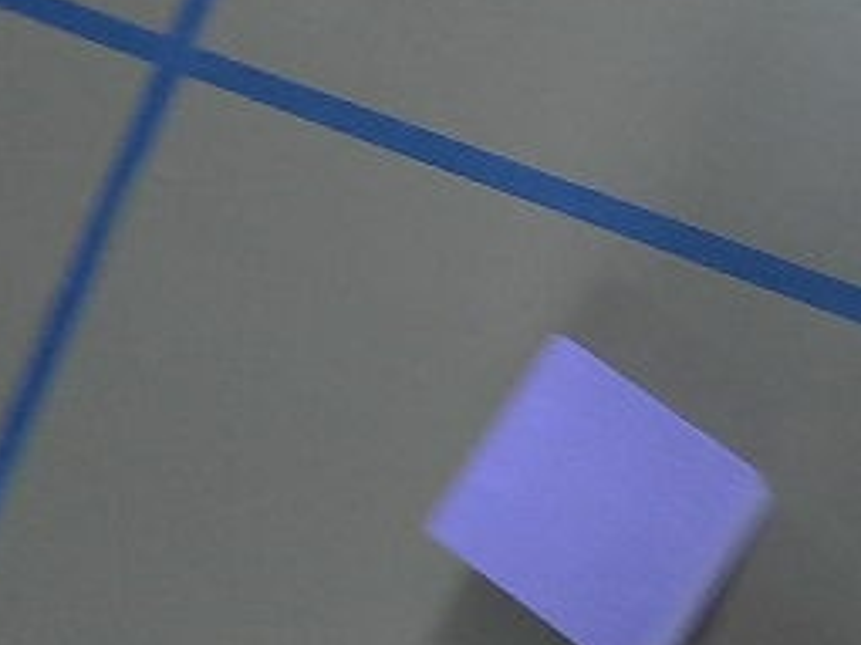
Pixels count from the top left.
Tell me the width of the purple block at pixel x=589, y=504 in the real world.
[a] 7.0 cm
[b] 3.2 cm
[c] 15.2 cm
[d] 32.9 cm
a
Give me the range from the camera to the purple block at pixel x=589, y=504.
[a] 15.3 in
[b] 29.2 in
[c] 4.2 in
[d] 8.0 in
a
